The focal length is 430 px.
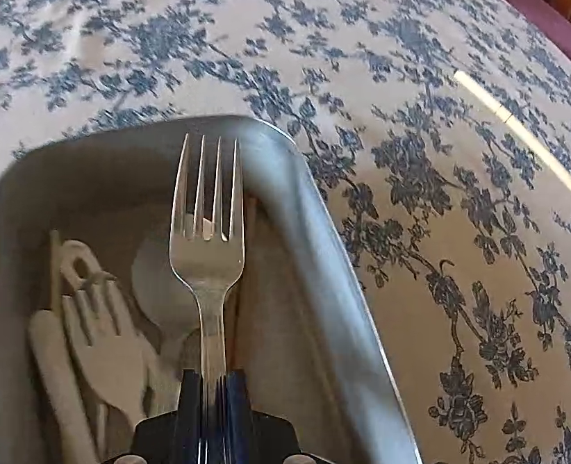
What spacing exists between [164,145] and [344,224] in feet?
0.333

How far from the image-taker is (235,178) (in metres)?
0.171

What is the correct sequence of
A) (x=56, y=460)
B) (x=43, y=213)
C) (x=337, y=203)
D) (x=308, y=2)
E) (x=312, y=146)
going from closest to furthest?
1. (x=56, y=460)
2. (x=43, y=213)
3. (x=337, y=203)
4. (x=312, y=146)
5. (x=308, y=2)

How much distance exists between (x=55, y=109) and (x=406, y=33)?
1.063 feet

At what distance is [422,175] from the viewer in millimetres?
260

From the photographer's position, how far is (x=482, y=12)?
491 millimetres

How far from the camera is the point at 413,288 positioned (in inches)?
8.26

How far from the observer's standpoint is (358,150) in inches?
10.19

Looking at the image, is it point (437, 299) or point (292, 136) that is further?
point (292, 136)

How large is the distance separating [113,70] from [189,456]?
0.268 m

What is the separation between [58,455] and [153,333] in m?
0.065

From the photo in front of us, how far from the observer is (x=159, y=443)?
8.4 cm

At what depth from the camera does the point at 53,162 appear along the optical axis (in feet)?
0.510

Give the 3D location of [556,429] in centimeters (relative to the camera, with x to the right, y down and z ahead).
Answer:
(15.2, 9.8, 17.9)

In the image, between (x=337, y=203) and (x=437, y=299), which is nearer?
(x=437, y=299)

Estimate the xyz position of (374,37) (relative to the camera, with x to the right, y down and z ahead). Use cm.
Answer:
(8.6, -17.7, 35.8)

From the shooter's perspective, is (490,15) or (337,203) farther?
(490,15)

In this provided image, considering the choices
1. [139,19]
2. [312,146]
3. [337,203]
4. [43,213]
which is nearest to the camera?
[43,213]

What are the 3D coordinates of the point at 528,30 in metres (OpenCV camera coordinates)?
(0.370, -0.301, 0.508)

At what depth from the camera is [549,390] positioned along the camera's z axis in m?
0.191

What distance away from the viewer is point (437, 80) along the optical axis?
33.6 cm

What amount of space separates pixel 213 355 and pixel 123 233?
9.2 centimetres

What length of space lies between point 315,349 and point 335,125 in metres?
0.149
